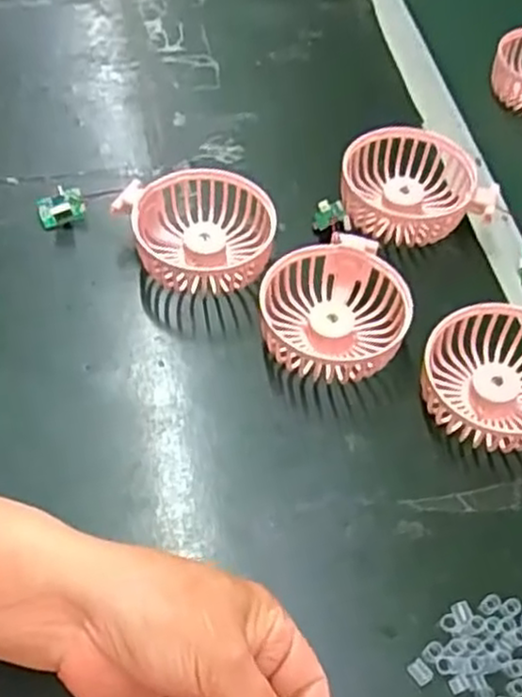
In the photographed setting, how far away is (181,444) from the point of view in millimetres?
407

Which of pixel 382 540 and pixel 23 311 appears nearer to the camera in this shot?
pixel 382 540

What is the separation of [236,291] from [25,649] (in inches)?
10.59

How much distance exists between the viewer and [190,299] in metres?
0.478

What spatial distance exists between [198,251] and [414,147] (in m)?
0.173

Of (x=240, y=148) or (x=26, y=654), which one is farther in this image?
(x=240, y=148)

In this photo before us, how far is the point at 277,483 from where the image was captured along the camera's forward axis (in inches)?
15.49

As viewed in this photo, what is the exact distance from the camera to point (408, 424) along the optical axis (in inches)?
16.82

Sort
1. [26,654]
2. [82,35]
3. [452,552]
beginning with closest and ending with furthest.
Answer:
[26,654] < [452,552] < [82,35]

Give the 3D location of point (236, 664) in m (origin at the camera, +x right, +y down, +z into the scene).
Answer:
(-0.009, 0.119, 0.253)

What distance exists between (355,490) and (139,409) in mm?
133

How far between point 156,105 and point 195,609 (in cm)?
43.4

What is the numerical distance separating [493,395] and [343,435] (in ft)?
0.290

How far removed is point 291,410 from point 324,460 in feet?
0.130

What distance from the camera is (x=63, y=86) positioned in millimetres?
604

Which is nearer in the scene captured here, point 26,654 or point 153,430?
point 26,654

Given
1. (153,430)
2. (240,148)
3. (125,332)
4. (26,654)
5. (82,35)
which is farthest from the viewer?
(82,35)

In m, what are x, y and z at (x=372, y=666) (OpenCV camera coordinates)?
(0.056, 0.156, 0.331)

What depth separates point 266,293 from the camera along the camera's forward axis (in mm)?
447

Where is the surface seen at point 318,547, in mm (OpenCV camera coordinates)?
(31, 107, 370)

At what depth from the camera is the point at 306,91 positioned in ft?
2.013

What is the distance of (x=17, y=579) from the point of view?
268mm

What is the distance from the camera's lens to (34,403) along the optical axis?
1.372ft
